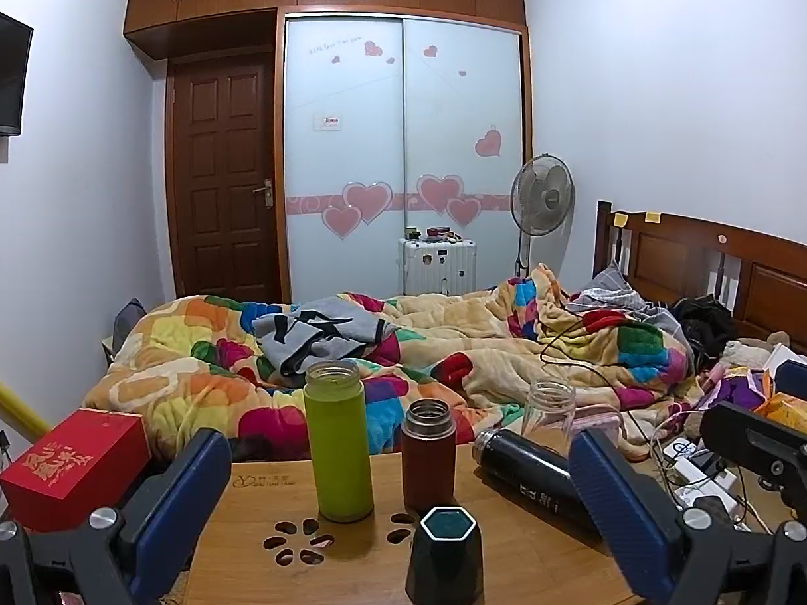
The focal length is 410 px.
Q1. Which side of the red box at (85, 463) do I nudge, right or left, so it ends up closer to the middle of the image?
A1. Left.

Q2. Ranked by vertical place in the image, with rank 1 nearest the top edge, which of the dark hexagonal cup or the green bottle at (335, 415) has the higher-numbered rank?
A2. The dark hexagonal cup.

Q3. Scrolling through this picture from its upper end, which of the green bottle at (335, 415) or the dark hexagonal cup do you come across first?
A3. The green bottle.

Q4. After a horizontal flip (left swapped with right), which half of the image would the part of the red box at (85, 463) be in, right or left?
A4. Right.

